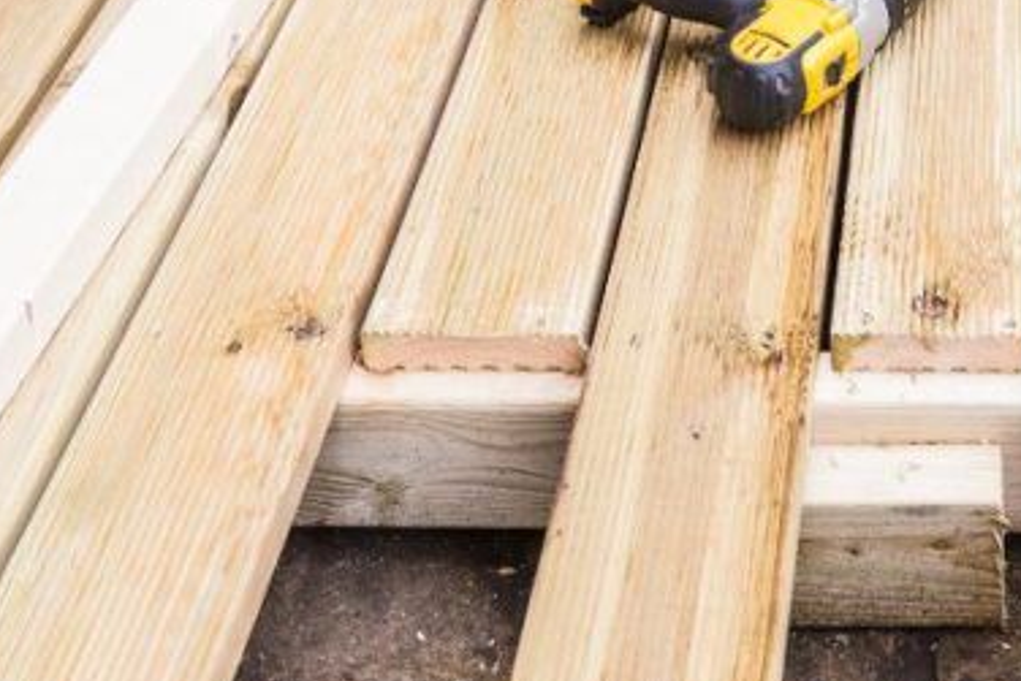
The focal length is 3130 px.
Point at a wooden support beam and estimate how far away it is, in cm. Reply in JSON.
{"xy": [902, 538], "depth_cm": 152.6}
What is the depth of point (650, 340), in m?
1.554
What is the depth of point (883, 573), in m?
1.539
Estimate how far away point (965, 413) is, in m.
1.538
